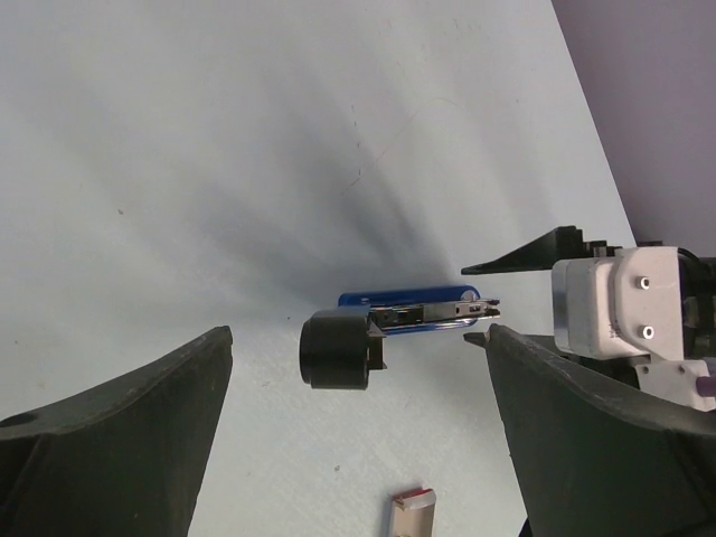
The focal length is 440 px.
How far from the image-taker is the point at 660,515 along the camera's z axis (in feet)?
0.209

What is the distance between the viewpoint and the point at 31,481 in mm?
60

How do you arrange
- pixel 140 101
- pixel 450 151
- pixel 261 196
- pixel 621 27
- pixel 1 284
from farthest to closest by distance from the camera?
pixel 621 27 > pixel 450 151 > pixel 261 196 > pixel 140 101 > pixel 1 284

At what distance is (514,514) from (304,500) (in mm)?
260

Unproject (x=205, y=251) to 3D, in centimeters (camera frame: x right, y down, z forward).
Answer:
(-9.0, -1.2, 25.1)

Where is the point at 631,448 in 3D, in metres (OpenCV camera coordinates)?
(0.044, 0.029, 0.070)

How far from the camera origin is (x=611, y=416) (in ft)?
0.254

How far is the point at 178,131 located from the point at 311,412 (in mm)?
194

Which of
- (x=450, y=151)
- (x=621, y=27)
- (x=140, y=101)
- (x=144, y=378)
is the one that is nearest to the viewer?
(x=144, y=378)

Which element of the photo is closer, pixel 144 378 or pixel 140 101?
pixel 144 378

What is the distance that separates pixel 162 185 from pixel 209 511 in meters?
0.189

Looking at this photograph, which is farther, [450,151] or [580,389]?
[450,151]

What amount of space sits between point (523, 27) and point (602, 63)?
0.565ft

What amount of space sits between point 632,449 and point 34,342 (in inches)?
9.35

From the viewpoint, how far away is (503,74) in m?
0.436

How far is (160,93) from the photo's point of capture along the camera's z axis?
9.31 inches

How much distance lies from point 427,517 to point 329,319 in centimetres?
26.6

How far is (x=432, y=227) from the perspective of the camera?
36.8 centimetres

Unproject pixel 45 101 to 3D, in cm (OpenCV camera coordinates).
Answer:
(-15.0, -8.1, 20.5)

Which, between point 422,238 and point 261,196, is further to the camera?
point 422,238

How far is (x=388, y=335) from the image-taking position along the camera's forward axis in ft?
1.098

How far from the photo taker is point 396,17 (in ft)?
1.130

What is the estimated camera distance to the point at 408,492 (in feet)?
1.152
